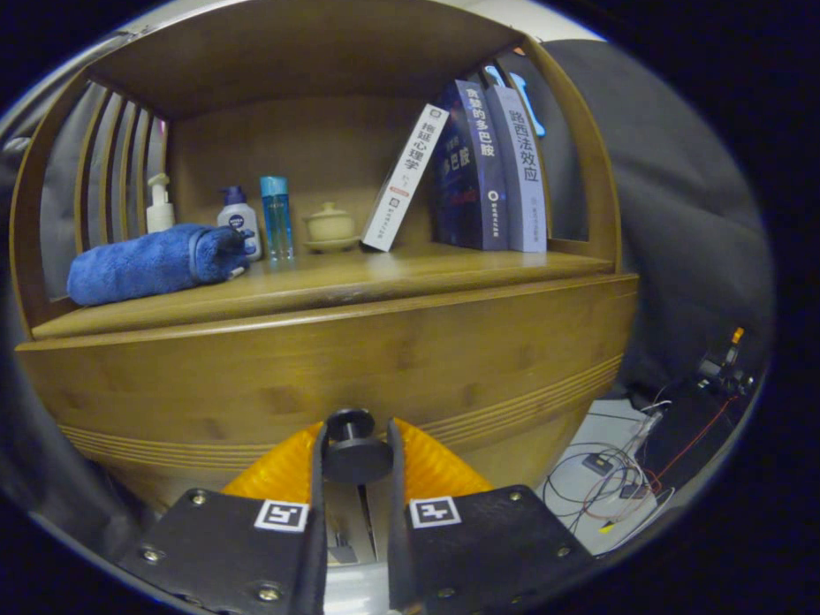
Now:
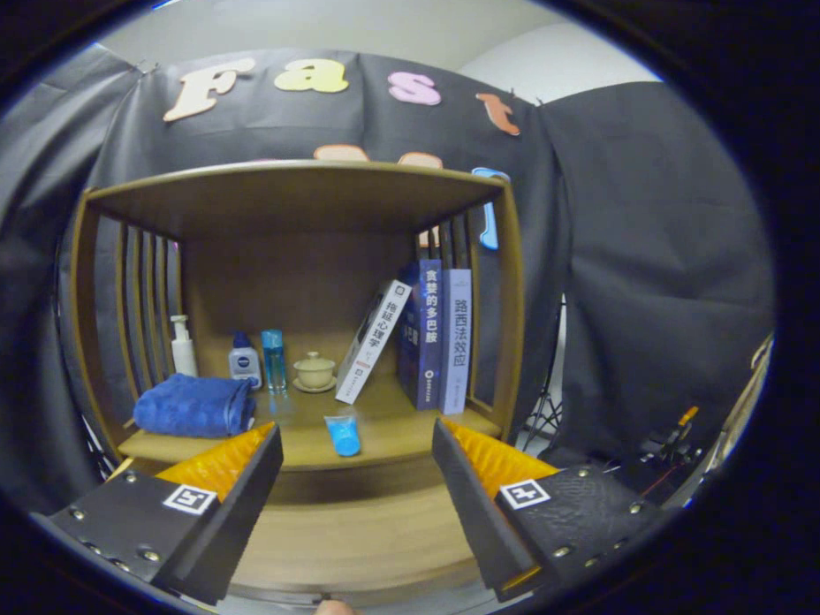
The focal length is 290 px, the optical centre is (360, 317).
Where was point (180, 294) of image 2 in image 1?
[164, 170]
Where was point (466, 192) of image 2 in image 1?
[491, 35]
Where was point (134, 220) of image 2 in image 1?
[120, 86]
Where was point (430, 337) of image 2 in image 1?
[486, 151]
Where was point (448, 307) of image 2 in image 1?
[501, 118]
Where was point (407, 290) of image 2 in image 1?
[445, 114]
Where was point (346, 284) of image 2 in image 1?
[364, 141]
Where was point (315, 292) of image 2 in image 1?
[326, 149]
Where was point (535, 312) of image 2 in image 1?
[571, 208]
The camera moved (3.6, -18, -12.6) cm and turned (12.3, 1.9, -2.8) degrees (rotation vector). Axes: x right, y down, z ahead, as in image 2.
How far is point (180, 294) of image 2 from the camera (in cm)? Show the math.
In image 1: (164, 170)
Lens distortion: too large to triangulate
Estimated depth ≈ 52.7 cm
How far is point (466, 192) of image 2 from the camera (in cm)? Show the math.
In image 1: (491, 35)
Lens distortion: too large to triangulate
Estimated depth ≈ 35.3 cm
